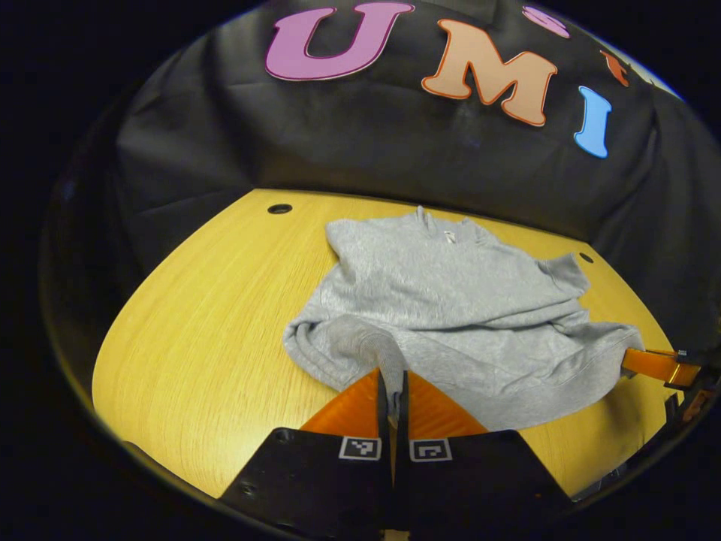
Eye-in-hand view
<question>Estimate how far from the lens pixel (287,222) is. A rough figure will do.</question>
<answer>It's 43 centimeters away.</answer>
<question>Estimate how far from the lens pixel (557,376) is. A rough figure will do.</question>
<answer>It's 16 centimeters away.</answer>
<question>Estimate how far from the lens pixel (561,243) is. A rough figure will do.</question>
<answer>It's 50 centimeters away.</answer>
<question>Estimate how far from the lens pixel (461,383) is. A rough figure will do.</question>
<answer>It's 18 centimeters away.</answer>
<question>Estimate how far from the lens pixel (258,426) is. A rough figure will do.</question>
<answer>It's 14 centimeters away.</answer>
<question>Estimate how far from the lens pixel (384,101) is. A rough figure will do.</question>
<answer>It's 39 centimeters away.</answer>
